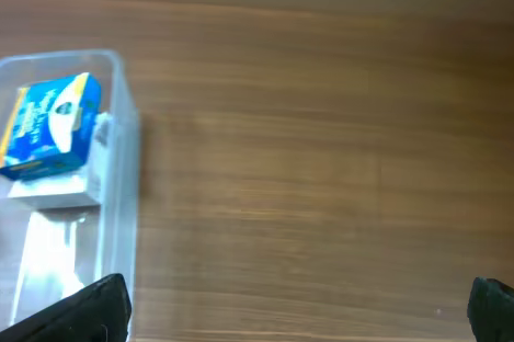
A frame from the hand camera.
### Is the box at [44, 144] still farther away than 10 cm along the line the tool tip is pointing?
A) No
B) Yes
B) Yes

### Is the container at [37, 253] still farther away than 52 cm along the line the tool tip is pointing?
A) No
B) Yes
A) No

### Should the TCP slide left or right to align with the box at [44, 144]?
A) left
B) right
A) left

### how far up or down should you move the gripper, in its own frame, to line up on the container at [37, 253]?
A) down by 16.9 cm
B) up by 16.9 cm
A) down by 16.9 cm

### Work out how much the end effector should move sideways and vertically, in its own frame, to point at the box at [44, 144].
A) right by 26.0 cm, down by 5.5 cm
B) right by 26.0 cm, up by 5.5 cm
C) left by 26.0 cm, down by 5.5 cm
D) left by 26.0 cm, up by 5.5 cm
C) left by 26.0 cm, down by 5.5 cm

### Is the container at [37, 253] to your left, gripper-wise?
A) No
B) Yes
B) Yes

